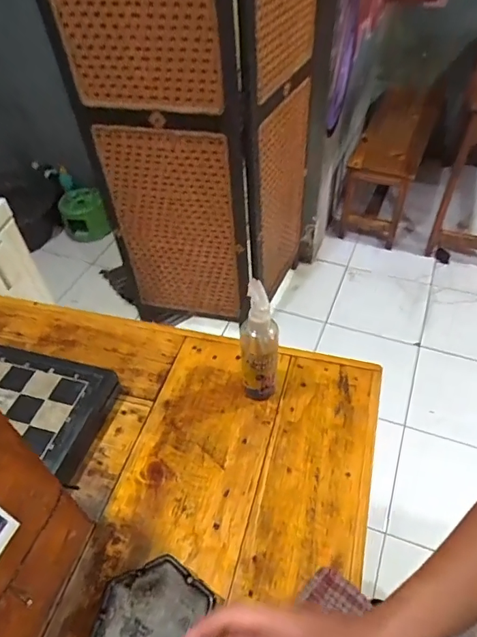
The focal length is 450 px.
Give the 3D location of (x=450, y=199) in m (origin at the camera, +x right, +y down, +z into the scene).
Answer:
(1.050, -0.585, 2.208)

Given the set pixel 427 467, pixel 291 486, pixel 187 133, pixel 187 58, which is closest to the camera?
pixel 291 486

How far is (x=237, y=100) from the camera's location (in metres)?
1.233

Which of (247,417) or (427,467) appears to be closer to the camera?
(247,417)

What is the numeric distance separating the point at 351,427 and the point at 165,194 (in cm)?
110.7

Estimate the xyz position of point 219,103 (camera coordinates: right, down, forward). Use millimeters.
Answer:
(-47, -558, 1208)

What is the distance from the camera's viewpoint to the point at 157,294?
181.8 centimetres

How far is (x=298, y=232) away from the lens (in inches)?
78.01

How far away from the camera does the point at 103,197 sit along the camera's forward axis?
1.586 metres

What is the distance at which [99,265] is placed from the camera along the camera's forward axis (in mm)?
2312

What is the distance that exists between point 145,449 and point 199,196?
1041 millimetres

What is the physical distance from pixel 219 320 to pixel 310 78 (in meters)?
0.910

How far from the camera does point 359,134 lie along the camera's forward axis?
2.337 metres

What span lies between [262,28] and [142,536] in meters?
1.267

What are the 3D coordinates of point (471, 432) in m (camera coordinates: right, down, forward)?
(0.828, 0.403, 1.537)

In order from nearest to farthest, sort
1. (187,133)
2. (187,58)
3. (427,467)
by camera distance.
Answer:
(187,58)
(187,133)
(427,467)

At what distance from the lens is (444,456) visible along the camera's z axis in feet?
4.934

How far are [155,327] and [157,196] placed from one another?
874 mm

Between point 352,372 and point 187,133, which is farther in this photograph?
point 187,133

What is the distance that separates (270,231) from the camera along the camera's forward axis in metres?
1.838

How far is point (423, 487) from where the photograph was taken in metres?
1.443

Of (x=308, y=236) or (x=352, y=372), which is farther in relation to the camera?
(x=308, y=236)

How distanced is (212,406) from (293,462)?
139 millimetres
